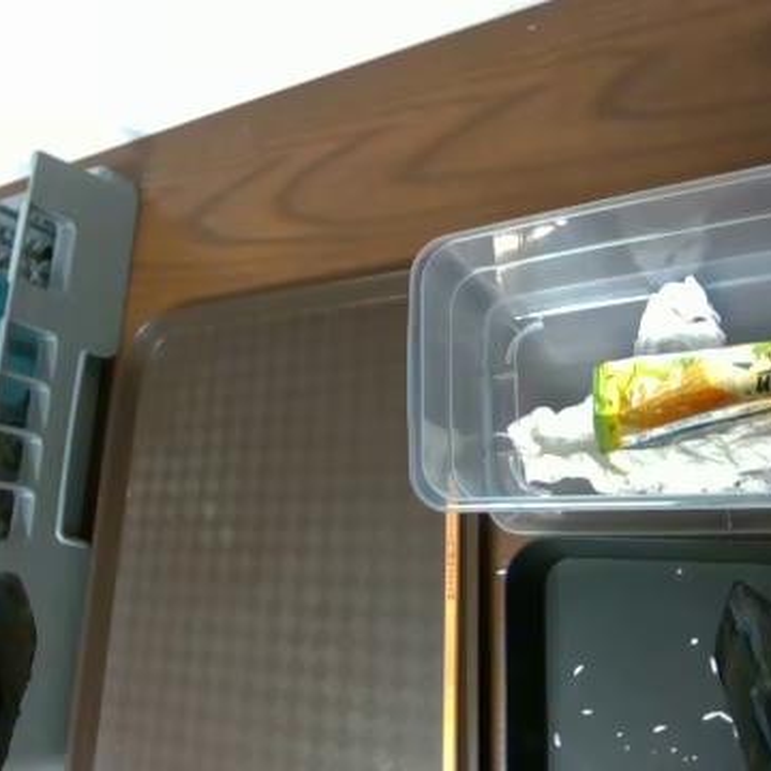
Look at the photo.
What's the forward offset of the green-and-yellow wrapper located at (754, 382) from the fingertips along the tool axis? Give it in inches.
8.7 inches
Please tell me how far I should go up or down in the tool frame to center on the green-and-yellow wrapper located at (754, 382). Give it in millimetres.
Down 61 millimetres
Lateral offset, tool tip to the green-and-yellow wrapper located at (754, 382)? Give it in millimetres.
Right 178 millimetres
